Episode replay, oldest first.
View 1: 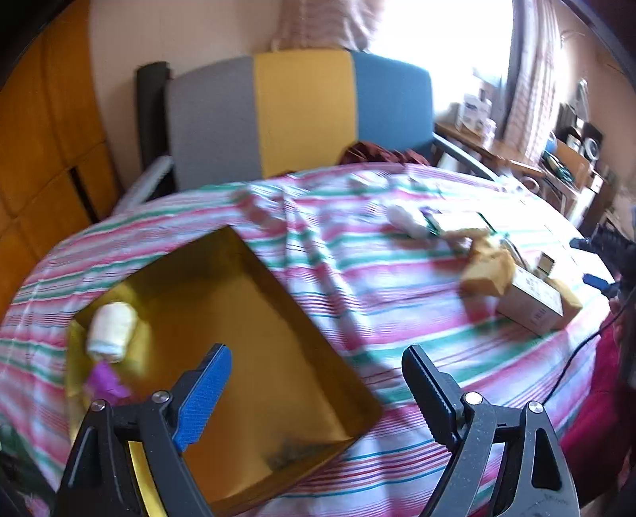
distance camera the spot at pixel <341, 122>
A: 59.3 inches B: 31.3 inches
B: 31.3 inches
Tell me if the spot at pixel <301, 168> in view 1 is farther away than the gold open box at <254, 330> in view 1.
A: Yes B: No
A: Yes
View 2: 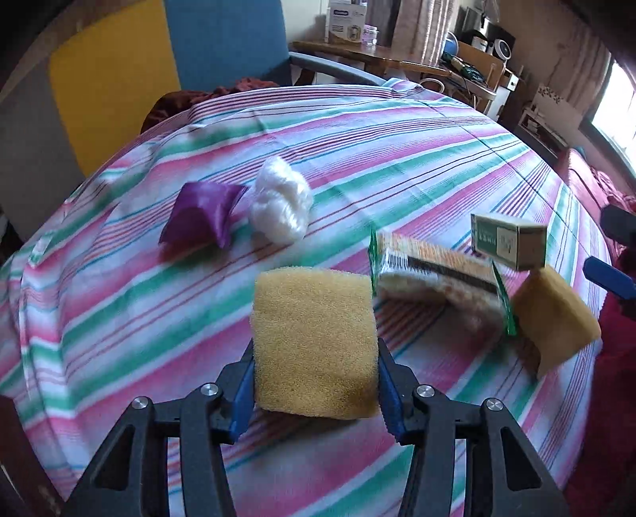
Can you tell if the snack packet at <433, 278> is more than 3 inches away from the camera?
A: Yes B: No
A: Yes
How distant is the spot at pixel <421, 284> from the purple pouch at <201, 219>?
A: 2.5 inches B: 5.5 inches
B: 5.5 inches
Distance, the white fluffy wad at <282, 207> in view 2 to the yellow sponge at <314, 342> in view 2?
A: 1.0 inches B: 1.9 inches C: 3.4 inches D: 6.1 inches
C: 3.4 inches
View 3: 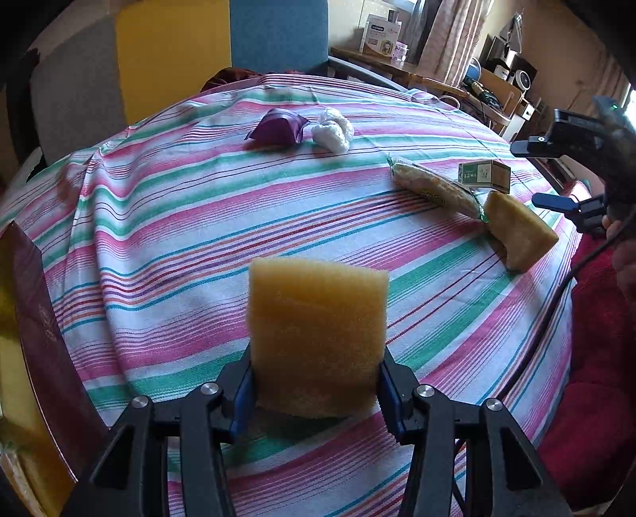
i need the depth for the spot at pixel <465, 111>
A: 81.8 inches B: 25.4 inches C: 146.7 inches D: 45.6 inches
D: 45.6 inches
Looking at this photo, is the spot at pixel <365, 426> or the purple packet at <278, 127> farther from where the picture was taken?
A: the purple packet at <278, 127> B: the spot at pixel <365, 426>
A: the purple packet at <278, 127>
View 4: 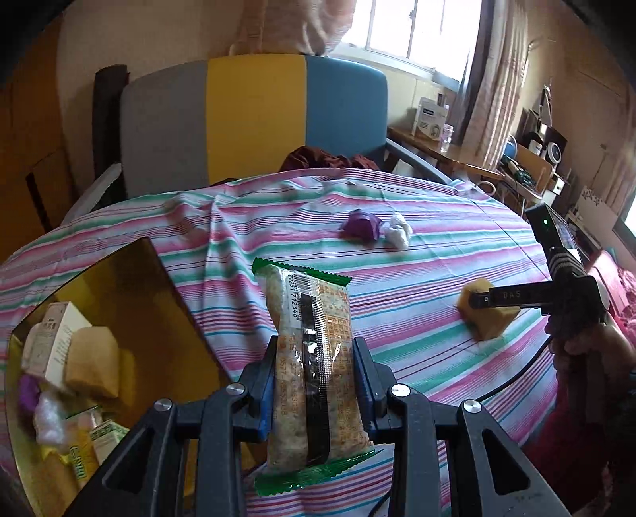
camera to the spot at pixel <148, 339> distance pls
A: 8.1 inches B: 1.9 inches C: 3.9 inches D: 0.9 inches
A: 8.1 inches
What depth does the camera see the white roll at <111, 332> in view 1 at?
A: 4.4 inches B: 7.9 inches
B: 7.9 inches
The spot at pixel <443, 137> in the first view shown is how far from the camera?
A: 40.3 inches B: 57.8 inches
A: 40.3 inches
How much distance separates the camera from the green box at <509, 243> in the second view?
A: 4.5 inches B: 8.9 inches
A: 4.5 inches
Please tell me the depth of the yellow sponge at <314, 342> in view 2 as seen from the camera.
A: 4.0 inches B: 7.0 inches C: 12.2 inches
A: 4.0 inches
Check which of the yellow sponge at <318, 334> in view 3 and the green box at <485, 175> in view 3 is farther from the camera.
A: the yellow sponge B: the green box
B: the green box
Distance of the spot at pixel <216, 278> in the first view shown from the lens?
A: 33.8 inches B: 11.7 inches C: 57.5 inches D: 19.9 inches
B: 11.7 inches
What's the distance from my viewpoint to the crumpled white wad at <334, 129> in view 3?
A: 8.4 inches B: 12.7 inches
A: 8.4 inches
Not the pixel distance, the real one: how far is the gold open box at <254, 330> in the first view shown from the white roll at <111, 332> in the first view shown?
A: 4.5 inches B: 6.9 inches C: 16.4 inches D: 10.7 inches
B: 6.9 inches
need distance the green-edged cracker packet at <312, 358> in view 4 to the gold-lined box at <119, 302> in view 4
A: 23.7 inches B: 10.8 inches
B: 10.8 inches
